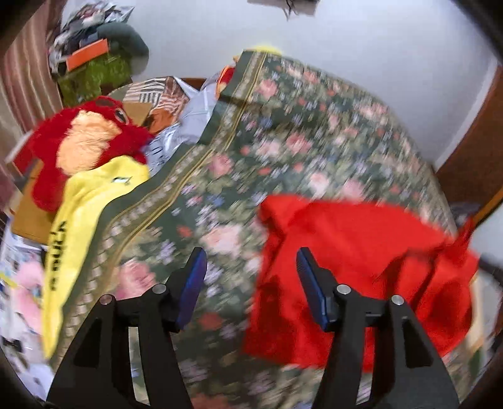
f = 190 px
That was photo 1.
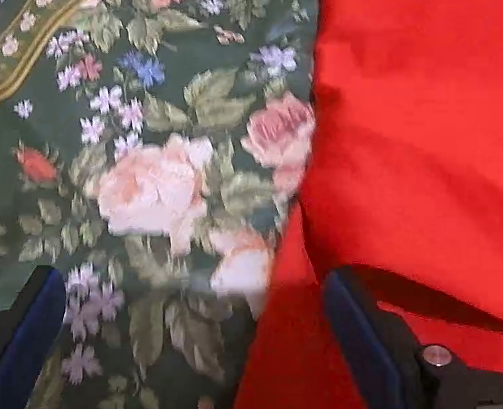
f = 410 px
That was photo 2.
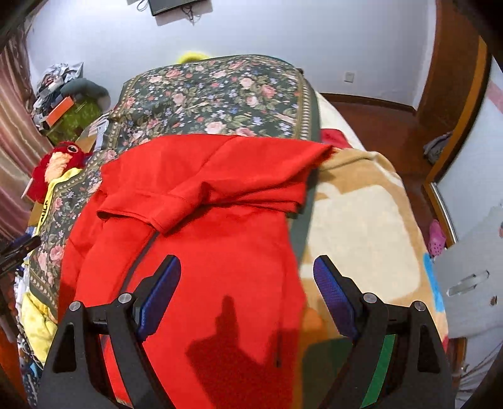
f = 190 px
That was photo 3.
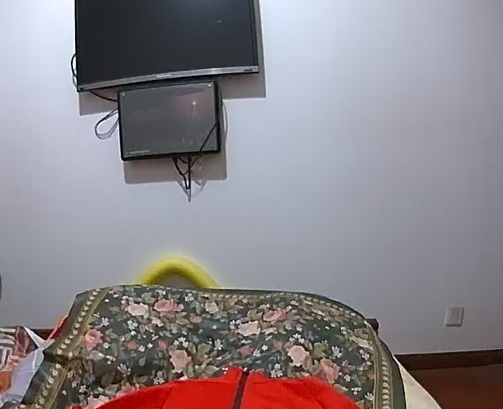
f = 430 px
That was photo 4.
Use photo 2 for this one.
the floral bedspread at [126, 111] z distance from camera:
184 millimetres
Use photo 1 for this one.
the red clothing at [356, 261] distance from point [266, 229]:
132 millimetres
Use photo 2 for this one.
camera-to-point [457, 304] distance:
120 millimetres
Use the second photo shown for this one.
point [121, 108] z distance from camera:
184 millimetres
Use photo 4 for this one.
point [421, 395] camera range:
703 millimetres
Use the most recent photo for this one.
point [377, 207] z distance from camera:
1692 millimetres
